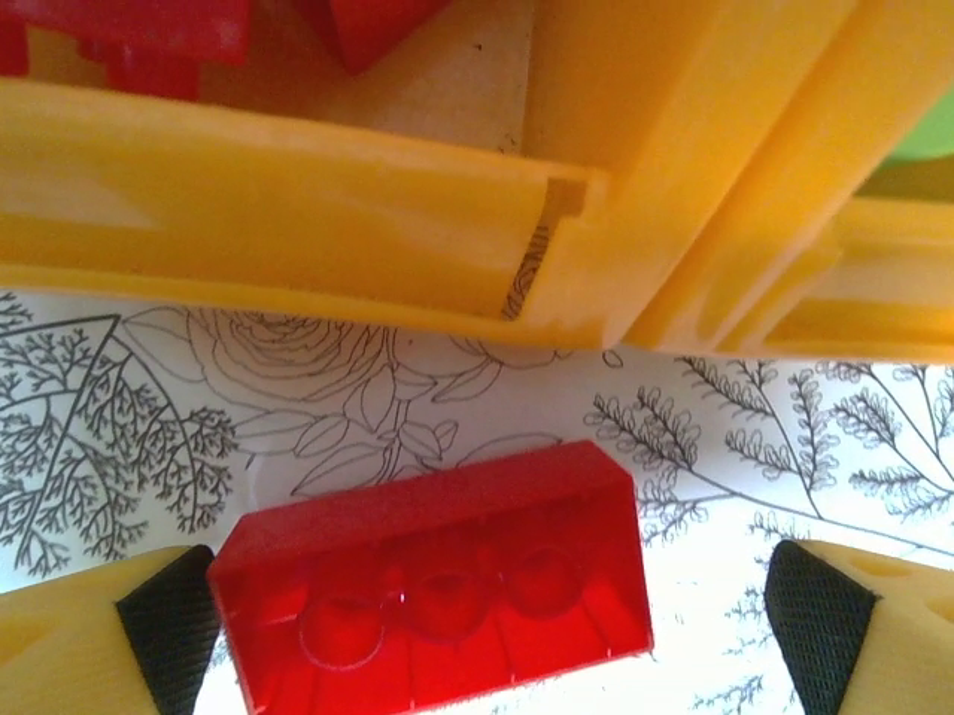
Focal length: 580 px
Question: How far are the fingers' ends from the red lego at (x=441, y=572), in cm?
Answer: 1.0

